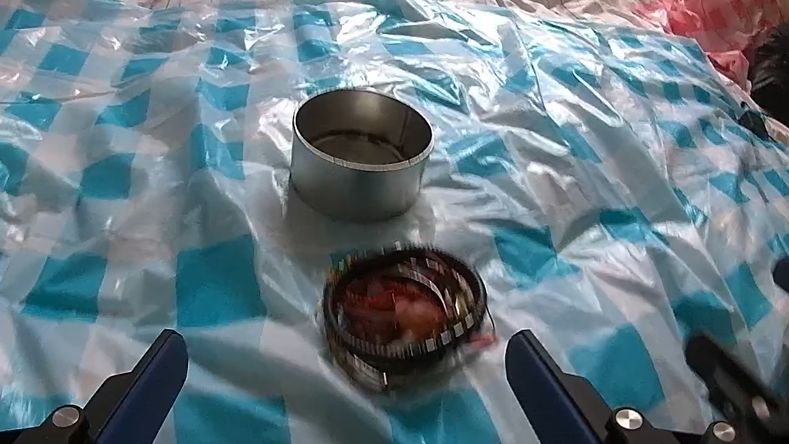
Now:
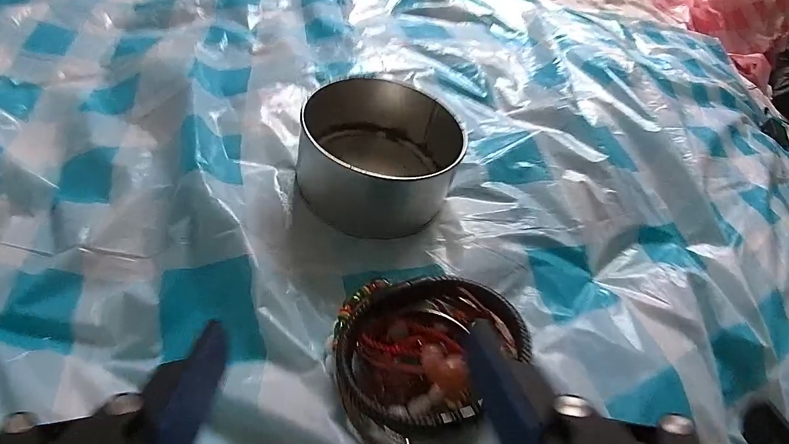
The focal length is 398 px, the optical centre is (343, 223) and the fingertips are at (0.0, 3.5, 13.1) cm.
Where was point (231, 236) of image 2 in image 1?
[236, 220]
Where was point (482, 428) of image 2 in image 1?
[451, 371]
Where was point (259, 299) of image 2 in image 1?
[260, 269]
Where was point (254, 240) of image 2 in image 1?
[255, 223]
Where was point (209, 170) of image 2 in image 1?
[216, 168]
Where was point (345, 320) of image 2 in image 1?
[331, 284]
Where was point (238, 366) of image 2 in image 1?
[241, 323]
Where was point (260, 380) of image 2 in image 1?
[261, 331]
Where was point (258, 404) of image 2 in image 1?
[259, 348]
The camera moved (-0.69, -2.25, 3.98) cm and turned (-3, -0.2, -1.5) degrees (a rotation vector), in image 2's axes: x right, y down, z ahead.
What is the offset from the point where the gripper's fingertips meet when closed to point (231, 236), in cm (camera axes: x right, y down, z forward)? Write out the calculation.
Same point in image 1: (236, 220)
Lens distortion: small
Corrected for the turn = (236, 220) rotated by (3, 0.2, 1.5) degrees = (238, 196)
Shift in y = 196 - 236 = -40 px
Pixels from centre = 196 - 223 = -27 px
Depth = (focal length * move down - pixels from centre * move ahead) / shift = (398 * (-2.25) - (-27) * 3.98) / (-40) = (-895.5 - (-107.46)) / (-40) = -788.04 / (-40) = 19.7 cm
Right of the camera ~ -5.7 cm
Down from the camera ~ 0.7 cm
From the fingertips = (right, down, depth) - fingertips = (-5.7, 0.7, 19.7) - (0.0, 3.5, 13.1) = (-5.7, -2.8, 6.6) cm
Would closing now pinch that exact spot? no
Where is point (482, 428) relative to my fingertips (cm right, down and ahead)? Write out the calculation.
Same point in image 1: (451, 371)
Lens distortion: too large to triangulate
Depth by eye ~ 14.7 cm
Right of the camera ~ 6.0 cm
Down from the camera ~ 8.8 cm
From the fingertips = (right, down, depth) - fingertips = (6.0, 8.8, 14.7) - (0.0, 3.5, 13.1) = (6.0, 5.3, 1.6) cm
Would closing now pinch that exact spot? no
